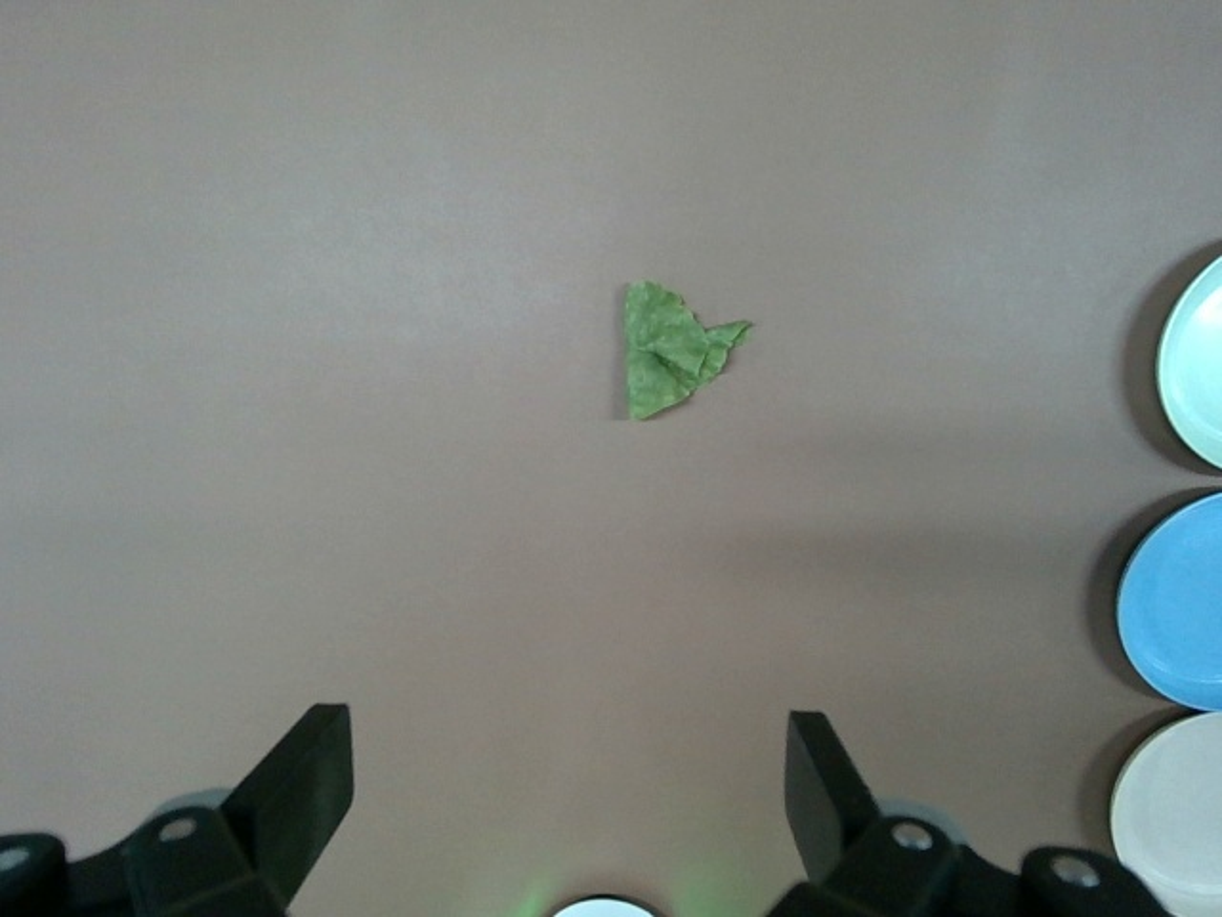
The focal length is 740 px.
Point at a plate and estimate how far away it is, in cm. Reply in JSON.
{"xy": [1169, 602], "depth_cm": 63.2}
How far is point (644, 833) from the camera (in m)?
0.707
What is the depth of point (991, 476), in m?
0.632
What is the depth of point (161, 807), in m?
0.728
